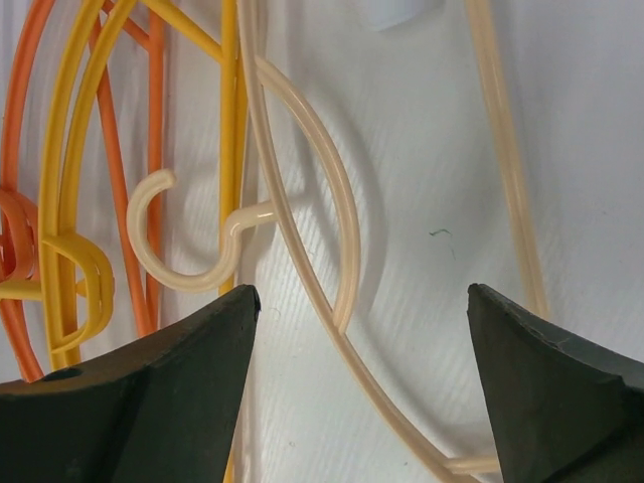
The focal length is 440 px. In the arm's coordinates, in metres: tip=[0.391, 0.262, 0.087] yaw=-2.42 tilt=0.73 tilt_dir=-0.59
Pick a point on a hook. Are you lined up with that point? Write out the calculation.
Hook: pixel (256, 215)
Spot straight below the gripper: (394, 249)
Gap right in the picture ≈ -0.065 m
Gap up in the picture ≈ 0.017 m
Picture right, in the arm's axes = (cos(yaw), sin(yaw)) = (cos(-2.42), sin(-2.42)) = (-0.751, -0.661)
Picture up, in the arm's axes = (-sin(yaw), cos(yaw)) = (0.661, -0.751)
Move = gap right * picture right + gap up * picture up = -0.065 * (-0.751, -0.661) + 0.017 * (0.661, -0.751) = (0.060, 0.030) m
Target = tip + move = (0.391, 0.262) + (0.060, 0.030) = (0.451, 0.292) m
Distance to move = sqrt(0.060^2 + 0.030^2) = 0.067 m
Lined up (within 0.02 m)? 0.067 >= 0.02, so no
